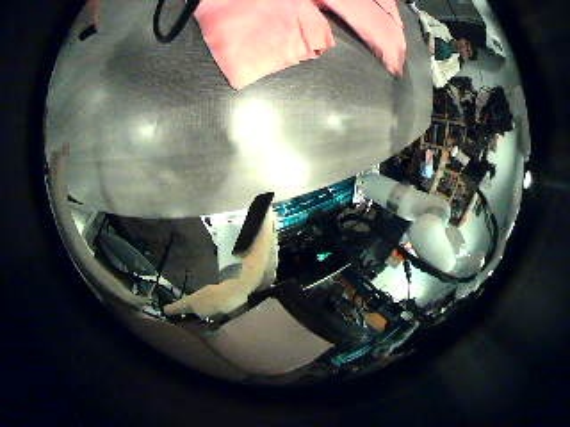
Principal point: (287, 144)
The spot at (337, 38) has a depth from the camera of 19cm.
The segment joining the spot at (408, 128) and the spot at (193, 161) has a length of 59cm.
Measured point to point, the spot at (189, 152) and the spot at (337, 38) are 29cm apart.
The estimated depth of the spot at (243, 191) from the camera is 19cm.
